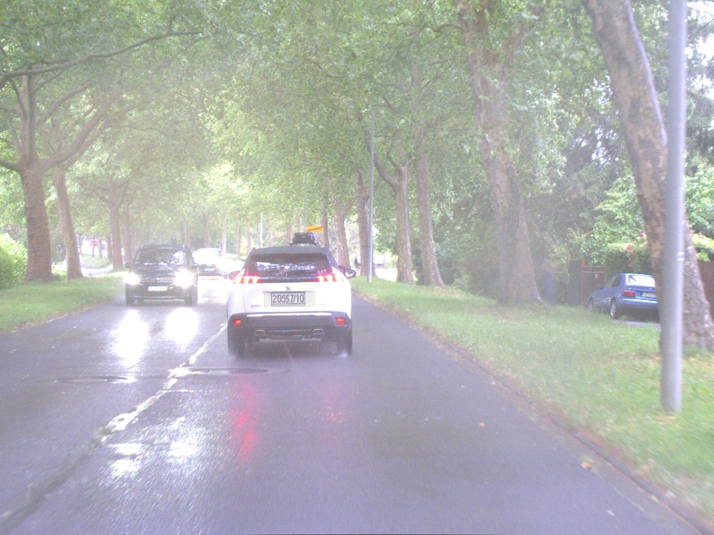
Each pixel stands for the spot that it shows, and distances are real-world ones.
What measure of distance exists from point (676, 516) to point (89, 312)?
92.2 ft

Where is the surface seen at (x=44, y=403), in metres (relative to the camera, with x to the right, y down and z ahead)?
(-3.02, 1.31, 14.79)

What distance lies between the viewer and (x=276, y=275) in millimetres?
20689

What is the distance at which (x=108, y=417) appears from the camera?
13759 mm

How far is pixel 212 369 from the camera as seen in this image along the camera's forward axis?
20.7m

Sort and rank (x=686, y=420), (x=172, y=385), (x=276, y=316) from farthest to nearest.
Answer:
(x=276, y=316) > (x=172, y=385) > (x=686, y=420)

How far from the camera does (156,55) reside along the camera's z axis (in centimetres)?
4916

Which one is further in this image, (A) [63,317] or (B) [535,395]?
(A) [63,317]

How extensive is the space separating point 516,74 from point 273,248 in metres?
14.5

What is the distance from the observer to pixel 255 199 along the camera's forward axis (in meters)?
20.6

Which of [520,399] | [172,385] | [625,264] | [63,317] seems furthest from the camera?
[625,264]

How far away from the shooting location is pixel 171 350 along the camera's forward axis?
2275 centimetres

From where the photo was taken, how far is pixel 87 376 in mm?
18237

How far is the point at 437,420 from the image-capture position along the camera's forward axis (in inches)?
526

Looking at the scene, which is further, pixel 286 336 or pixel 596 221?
pixel 596 221

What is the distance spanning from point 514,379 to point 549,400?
2.60m

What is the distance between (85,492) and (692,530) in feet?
12.1

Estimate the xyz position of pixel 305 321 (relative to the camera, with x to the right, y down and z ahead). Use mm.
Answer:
(-701, 715, 20547)

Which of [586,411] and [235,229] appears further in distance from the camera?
[235,229]

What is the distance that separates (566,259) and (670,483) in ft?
167

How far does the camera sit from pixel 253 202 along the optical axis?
20713 mm

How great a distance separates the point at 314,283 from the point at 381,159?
48.6m

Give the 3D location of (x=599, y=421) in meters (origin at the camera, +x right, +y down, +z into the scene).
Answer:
(1.96, 1.24, 12.37)
